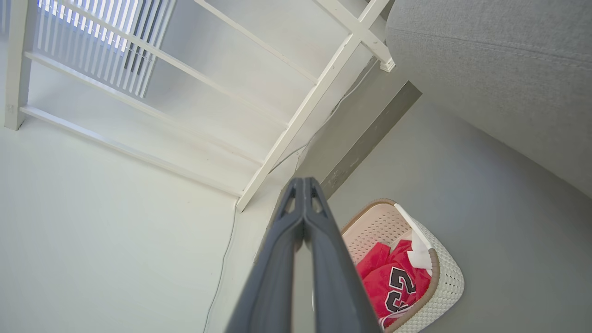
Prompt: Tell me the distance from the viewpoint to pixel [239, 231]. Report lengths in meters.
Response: 1.052 meters

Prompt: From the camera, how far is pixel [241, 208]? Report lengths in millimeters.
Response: 1049 millimeters

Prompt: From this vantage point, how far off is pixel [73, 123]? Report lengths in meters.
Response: 0.807 meters

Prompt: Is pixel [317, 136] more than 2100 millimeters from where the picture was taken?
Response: No

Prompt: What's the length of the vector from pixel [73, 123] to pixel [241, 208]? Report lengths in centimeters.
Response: 71.5 centimeters

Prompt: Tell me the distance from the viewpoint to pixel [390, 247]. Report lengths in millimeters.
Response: 538 millimeters

